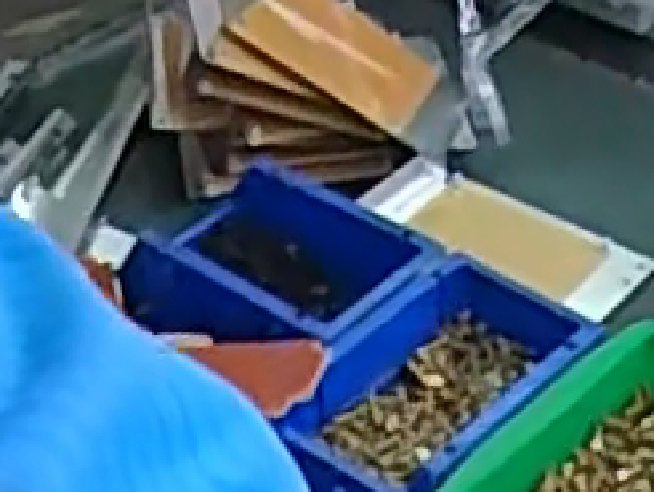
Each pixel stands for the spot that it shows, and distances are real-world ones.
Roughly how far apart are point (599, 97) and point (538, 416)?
37.0 centimetres

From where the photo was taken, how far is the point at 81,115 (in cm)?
111.5

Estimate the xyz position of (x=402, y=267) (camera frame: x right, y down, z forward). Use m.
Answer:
(0.038, 0.011, 0.840)

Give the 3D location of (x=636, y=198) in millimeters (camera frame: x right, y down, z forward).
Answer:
(194, -30, 1025)

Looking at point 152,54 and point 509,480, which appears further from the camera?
point 152,54

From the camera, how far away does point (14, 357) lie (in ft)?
0.819

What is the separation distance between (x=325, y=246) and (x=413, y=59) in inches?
8.27

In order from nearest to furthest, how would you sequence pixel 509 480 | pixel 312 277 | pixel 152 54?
pixel 509 480 → pixel 312 277 → pixel 152 54

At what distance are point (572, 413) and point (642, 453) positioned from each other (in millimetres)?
43

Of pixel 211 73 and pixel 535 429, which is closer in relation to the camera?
pixel 535 429

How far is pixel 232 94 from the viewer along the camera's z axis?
3.196ft

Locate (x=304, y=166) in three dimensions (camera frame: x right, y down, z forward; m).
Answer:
(-0.013, -0.048, 1.002)

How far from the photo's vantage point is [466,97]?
1031 millimetres

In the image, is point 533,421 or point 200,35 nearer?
point 533,421

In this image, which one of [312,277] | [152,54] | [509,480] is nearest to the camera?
[509,480]

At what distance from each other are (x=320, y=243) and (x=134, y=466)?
0.673 m

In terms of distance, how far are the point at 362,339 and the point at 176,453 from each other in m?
0.575

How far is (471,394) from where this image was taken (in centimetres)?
83.5

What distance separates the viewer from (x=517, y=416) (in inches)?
30.35

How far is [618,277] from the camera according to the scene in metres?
0.937

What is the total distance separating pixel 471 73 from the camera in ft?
3.378

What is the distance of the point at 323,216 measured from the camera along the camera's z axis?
922 millimetres

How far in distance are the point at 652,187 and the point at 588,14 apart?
0.474 ft
